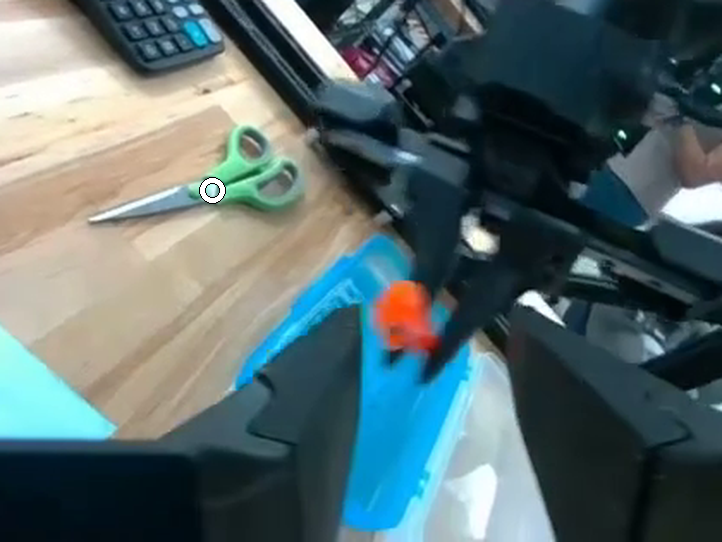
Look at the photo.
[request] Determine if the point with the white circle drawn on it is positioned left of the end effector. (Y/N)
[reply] Y.
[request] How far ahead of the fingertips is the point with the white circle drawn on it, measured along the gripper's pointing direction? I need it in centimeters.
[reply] 30 cm.
